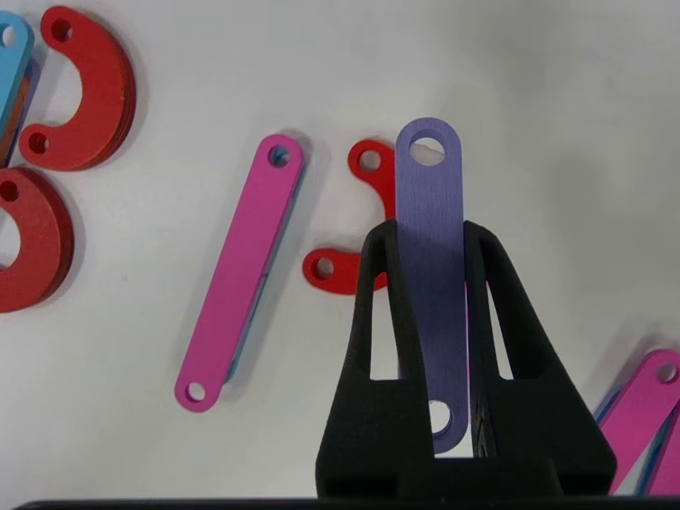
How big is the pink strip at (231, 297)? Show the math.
True size ≈ 13.1 cm
Edges: (192, 410), (288, 137)
Apparent size = sqrt((288 - 192)^2 + (410 - 137)^2) = 289 px
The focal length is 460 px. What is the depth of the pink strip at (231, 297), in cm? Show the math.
Depth = focal length * true size / apparent size = 460 * 13.1 / 289 = 20.9 cm
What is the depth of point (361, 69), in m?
0.198
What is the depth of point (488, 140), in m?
0.197
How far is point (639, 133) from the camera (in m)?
0.192
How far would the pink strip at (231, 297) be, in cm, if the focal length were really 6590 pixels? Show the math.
Depth = focal length * true size / apparent size = 6590 * 13.1 / 289 = 298.7 cm
